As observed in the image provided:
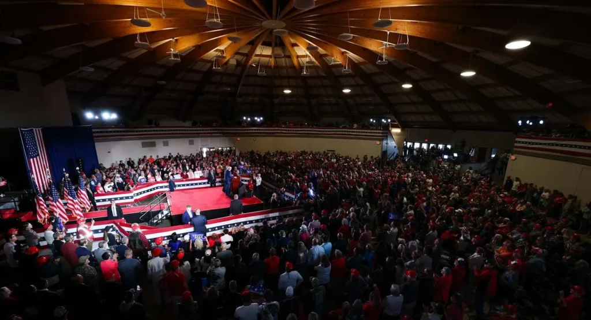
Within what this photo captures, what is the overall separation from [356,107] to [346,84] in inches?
194

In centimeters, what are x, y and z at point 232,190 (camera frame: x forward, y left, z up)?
(1571, 387, -186)

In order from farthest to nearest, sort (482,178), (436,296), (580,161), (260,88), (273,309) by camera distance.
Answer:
(260,88)
(482,178)
(580,161)
(436,296)
(273,309)

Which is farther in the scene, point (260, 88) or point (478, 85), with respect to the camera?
point (260, 88)

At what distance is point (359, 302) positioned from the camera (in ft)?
14.0

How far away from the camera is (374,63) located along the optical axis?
14.3 metres

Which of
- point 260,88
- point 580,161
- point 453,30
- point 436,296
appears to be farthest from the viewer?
point 260,88

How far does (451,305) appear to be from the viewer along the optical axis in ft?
14.8

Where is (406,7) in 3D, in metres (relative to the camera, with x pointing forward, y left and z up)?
(8.20, -3.53, 4.86)

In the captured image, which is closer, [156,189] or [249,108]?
[156,189]

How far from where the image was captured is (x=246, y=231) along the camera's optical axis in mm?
8273

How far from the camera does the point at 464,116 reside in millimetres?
21500

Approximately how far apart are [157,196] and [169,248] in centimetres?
846

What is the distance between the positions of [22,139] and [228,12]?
35.1ft

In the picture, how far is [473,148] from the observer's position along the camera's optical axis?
22562 millimetres

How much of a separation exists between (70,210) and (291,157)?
14.0 m

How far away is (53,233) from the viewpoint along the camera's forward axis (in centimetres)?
749

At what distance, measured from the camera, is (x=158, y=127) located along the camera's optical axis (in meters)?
23.9

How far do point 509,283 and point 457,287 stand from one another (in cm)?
104

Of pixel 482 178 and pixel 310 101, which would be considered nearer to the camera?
pixel 482 178

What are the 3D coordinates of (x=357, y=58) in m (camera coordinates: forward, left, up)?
(16.97, -4.10, 6.74)

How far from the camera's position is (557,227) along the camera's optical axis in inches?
311

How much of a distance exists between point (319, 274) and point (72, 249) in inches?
242
